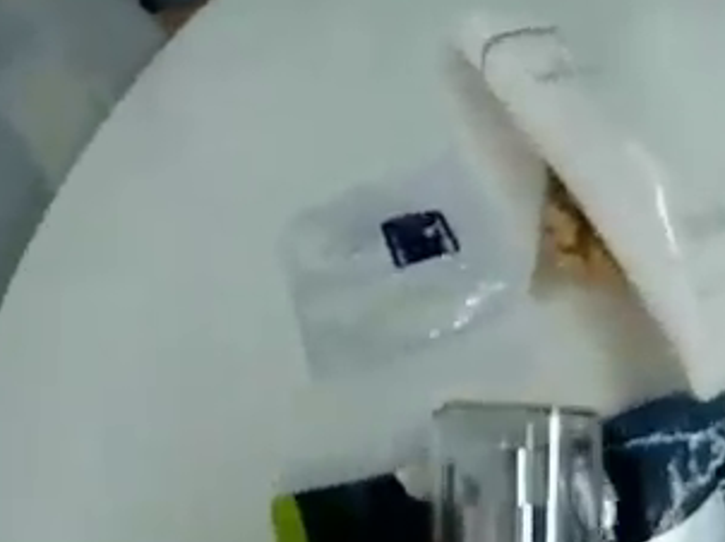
- I need to know: is the white tube located at <622, 207> over 92 mm from the camera? Return a boolean.
- True
- Which is at less depth: the white table located at <138, 531> or the sachets located at <702, 507>?
- The sachets.
- Is the point at <558, 435> at less than 200 mm from the camera? Return a boolean.
- True
- Determine whether the point at <661, 538> is positioned at a distance of less than 50 mm from the camera. Return a boolean.
- False
- What distance separates the point at <325, 265> from the camera?
- Approximately 172 mm.
